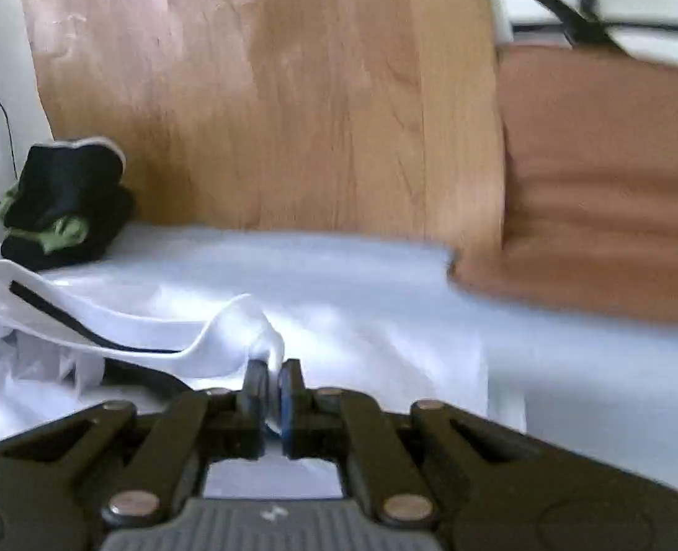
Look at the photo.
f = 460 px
Say the depth of the white-sheeted bed @ [590, 390]. Give it in centimetres. Answer: 28.6 cm.
Give me the range from the camera to point [548, 275]. Give it in centimetres. Answer: 41.5 cm.
Depth of point [540, 41] from the viewer? Give it in centimetres. Answer: 42.0 cm.
distance from camera to point [65, 131]? Give it in centimetres. Answer: 72.9 cm.
